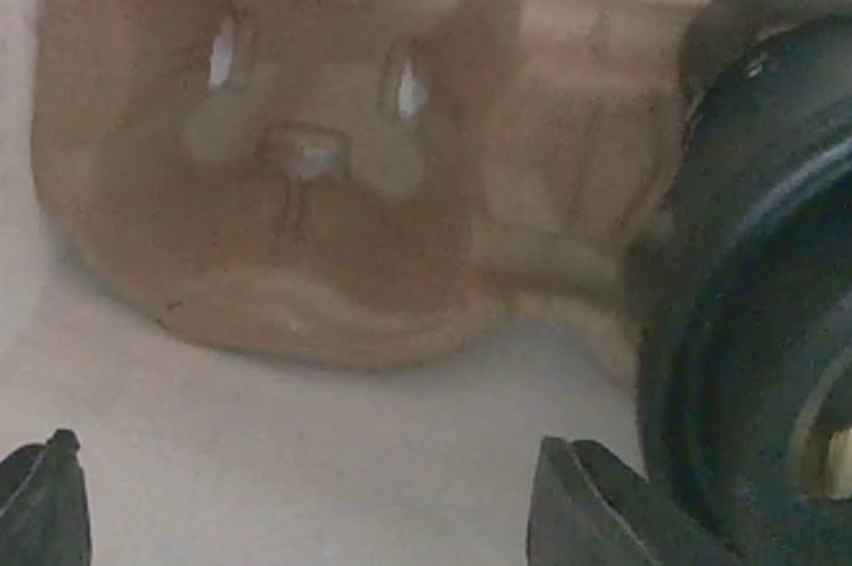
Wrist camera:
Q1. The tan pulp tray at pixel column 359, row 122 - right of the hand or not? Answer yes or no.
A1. Yes.

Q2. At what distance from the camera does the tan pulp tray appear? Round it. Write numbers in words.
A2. Twenty-five centimetres.

